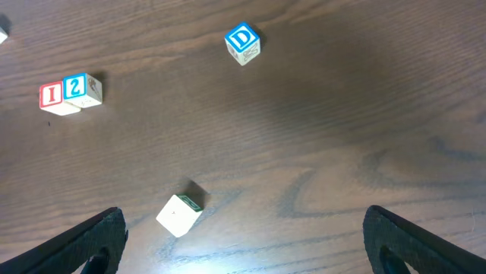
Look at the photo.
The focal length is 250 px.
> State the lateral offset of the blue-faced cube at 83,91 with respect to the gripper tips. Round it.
7 in to the left
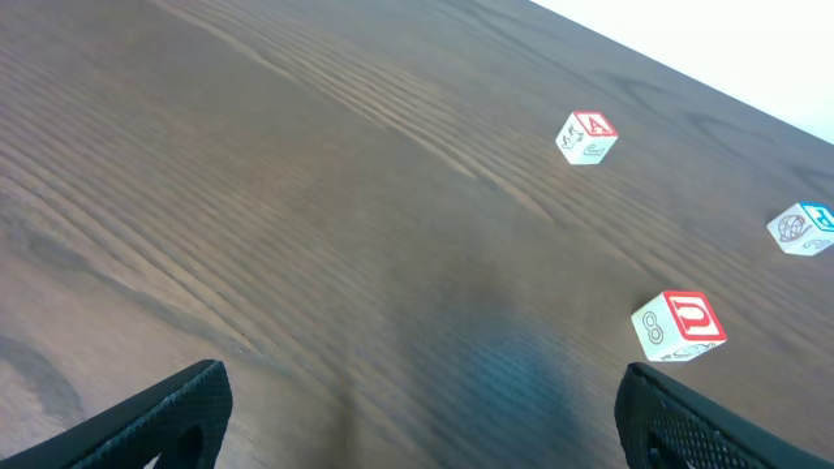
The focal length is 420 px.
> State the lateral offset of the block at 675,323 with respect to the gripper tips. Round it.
6 in to the right
